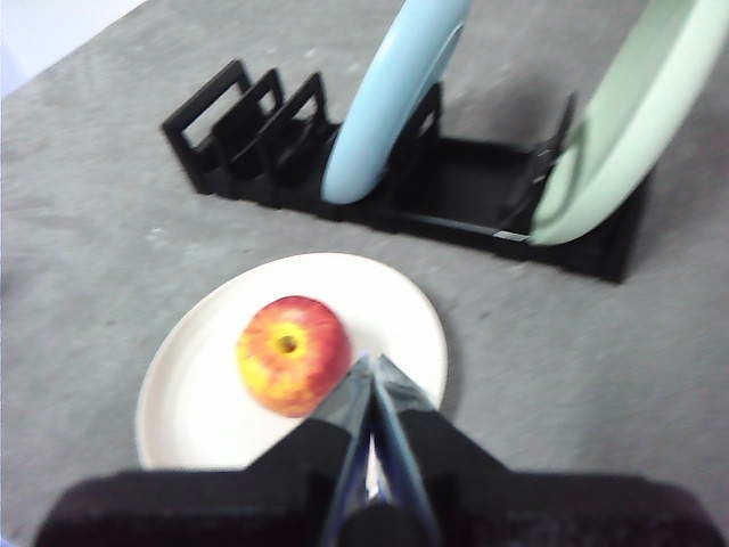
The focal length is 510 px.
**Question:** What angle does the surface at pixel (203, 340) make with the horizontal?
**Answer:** about 30 deg

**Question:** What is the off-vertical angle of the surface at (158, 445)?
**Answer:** about 58 deg

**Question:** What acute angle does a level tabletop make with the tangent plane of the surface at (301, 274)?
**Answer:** about 28 deg

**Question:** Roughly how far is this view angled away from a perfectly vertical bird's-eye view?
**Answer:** about 42 deg

